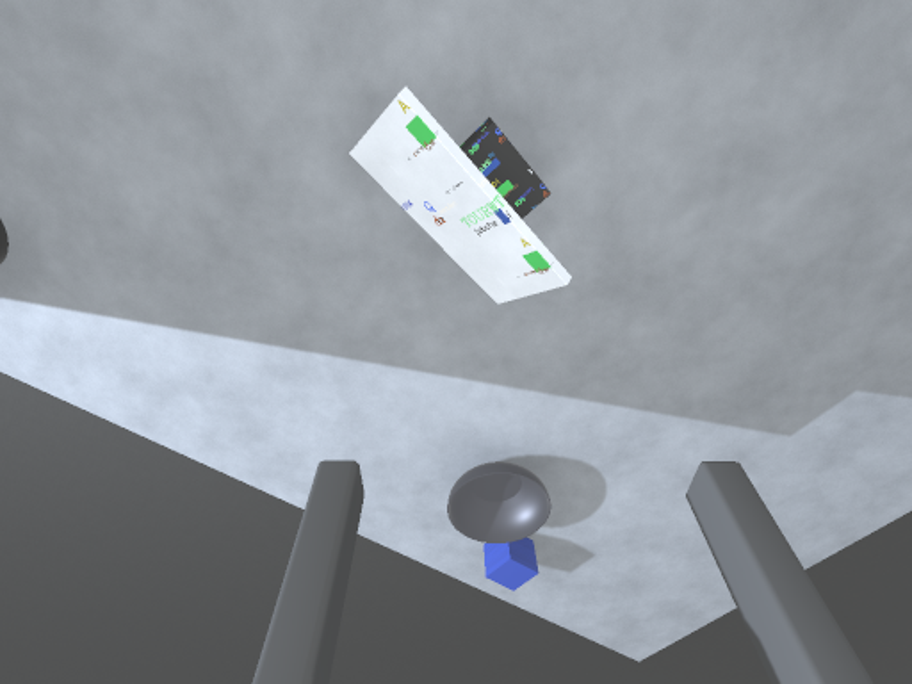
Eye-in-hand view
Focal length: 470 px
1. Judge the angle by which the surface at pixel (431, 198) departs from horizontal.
42 degrees
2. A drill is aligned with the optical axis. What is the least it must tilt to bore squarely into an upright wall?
60 degrees
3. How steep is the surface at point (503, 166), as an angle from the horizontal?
0 degrees
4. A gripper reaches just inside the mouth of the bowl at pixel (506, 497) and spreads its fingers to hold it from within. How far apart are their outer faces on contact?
11 centimetres
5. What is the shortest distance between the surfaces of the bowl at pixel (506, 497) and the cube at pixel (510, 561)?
2 centimetres
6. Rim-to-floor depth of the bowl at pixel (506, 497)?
4 centimetres
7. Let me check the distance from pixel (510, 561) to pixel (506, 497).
7 centimetres
